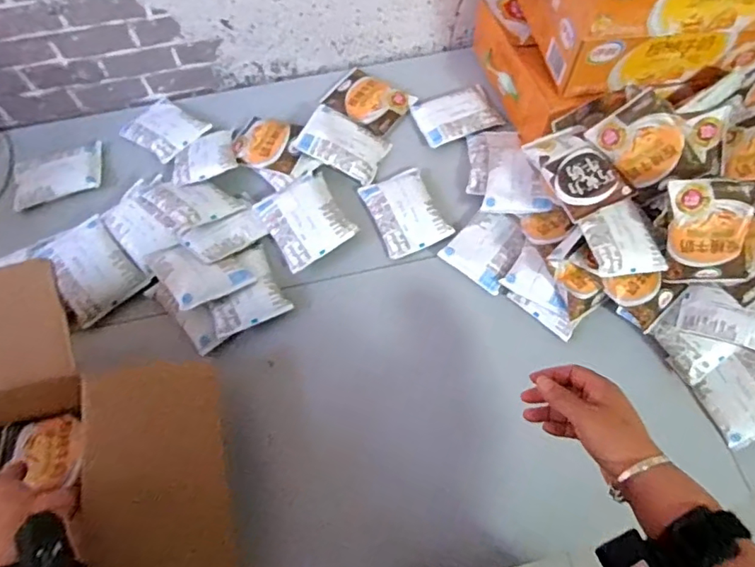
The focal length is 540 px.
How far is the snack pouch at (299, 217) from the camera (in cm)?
77.4
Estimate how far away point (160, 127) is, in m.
0.860
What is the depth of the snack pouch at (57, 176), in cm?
84.8
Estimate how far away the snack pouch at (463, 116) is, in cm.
88.0
